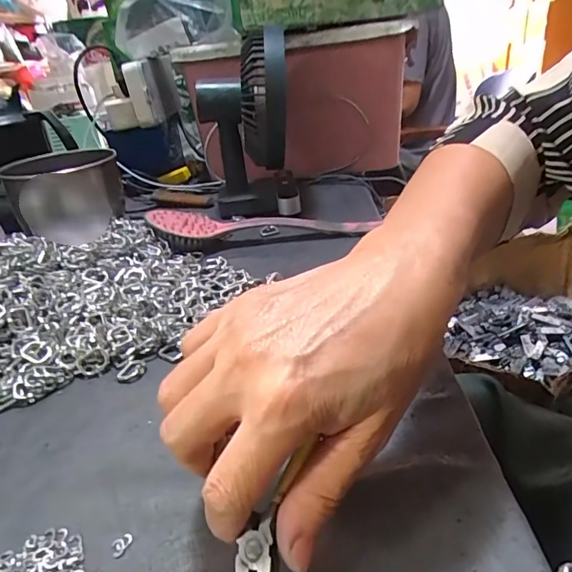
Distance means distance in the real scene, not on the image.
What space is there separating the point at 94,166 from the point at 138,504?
1.399ft

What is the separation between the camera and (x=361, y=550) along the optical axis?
21.4cm

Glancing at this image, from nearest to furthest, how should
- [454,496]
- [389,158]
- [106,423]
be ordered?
1. [454,496]
2. [106,423]
3. [389,158]

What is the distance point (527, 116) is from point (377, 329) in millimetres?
203

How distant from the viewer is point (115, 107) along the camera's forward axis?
0.726 m

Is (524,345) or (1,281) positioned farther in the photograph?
(524,345)

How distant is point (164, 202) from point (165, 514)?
0.552 meters

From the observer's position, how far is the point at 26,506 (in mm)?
255

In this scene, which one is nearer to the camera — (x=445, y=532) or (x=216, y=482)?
(x=216, y=482)

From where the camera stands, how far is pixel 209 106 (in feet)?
1.936

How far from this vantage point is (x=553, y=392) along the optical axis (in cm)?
45.5

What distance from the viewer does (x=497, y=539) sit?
8.38 inches

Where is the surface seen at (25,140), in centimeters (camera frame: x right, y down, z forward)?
(-34.9, -19.5, 65.1)

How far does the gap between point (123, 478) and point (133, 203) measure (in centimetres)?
54.9

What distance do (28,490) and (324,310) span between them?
20.1 centimetres

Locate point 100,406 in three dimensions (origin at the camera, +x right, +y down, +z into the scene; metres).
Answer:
(-0.124, 0.080, 0.325)

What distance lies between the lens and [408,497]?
233 millimetres

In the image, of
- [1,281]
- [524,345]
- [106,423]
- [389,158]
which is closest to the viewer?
[106,423]

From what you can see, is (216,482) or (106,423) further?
(106,423)

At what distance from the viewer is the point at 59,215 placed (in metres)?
0.584

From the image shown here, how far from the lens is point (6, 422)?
1.057 feet

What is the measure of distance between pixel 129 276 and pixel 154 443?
0.189 metres

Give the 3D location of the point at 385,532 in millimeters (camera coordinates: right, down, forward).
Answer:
(45, 111, 220)
